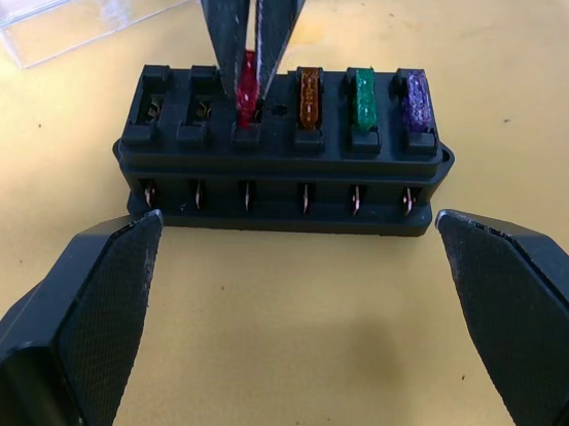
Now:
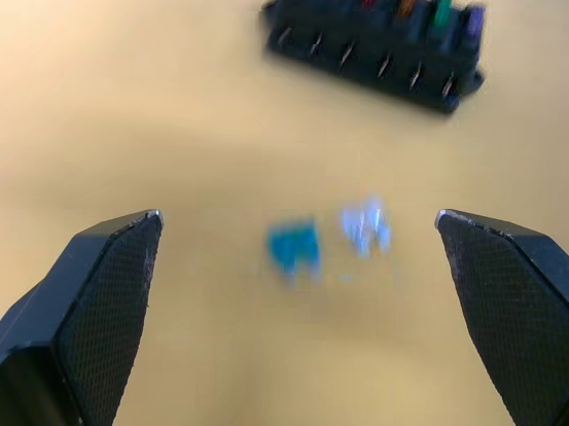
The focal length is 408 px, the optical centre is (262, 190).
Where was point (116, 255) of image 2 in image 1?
on the gripper
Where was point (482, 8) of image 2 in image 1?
[404, 69]
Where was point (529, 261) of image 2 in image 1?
on the gripper
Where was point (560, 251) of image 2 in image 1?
on the gripper
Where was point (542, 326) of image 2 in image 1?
on the gripper
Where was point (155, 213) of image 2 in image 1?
on the gripper
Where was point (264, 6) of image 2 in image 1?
[116, 146]
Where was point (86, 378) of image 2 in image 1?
on the gripper
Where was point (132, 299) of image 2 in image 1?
on the gripper
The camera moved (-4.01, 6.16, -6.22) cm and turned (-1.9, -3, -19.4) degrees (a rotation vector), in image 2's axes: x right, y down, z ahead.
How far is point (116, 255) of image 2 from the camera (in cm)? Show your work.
In image 1: it moves with the camera, so can't triangulate
Depth by eye: about 7.4 cm
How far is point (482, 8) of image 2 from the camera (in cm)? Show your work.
In image 1: (404, 69)
Lens distortion: small
Corrected for the turn = (404, 69) rotated by (1.9, 3, 19.4) degrees = (465, 111)
Shift in y = 111 - 8 = 103 px
Pixels from centre = 111 - 190 = -79 px
Depth = (focal length * move down - pixels from centre * move ahead) / shift = (408 * 6.16 - (-79) * (-6.22)) / 103 = (2513.28 - 491.38) / 103 = 2021.9 / 103 = 19.6 cm
